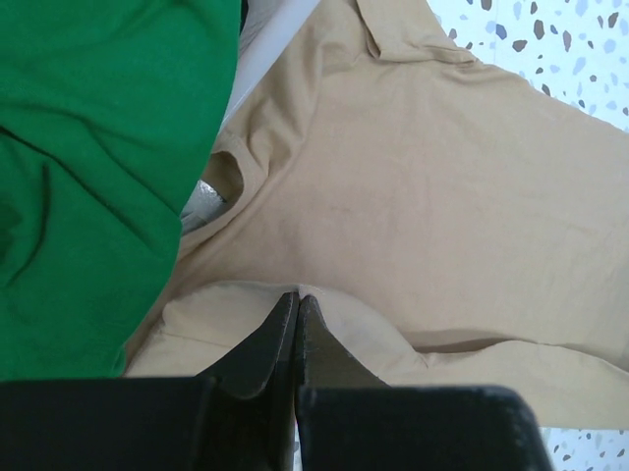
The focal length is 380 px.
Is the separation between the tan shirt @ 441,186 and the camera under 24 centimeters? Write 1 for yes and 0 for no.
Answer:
0
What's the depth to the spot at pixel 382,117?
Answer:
approx. 33.1 centimeters
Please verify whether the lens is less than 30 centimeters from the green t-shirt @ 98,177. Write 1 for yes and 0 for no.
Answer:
1
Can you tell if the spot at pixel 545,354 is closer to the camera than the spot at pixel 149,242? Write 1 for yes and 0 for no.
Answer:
0
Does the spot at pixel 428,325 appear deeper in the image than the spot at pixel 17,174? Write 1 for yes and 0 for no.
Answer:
1
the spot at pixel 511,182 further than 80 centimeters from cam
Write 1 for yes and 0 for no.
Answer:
0
